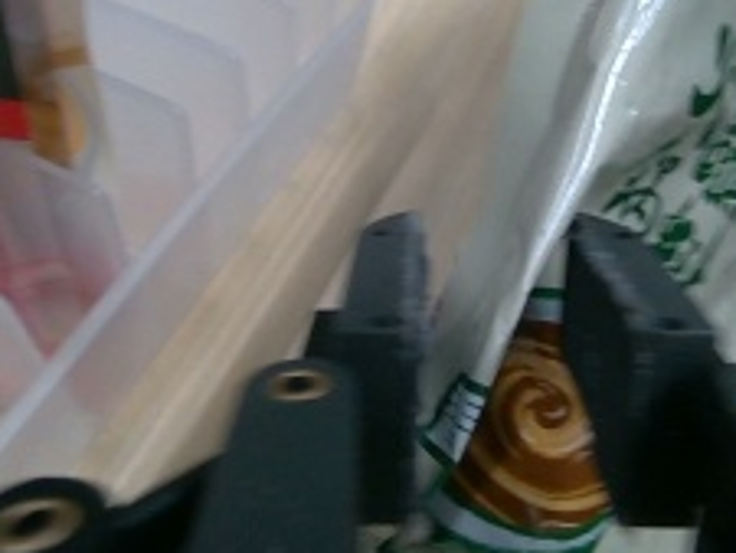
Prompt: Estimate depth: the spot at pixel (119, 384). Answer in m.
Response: 0.171 meters.

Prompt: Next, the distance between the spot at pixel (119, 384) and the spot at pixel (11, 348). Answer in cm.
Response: 3.6 centimeters.

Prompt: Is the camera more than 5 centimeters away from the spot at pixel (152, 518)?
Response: Yes.

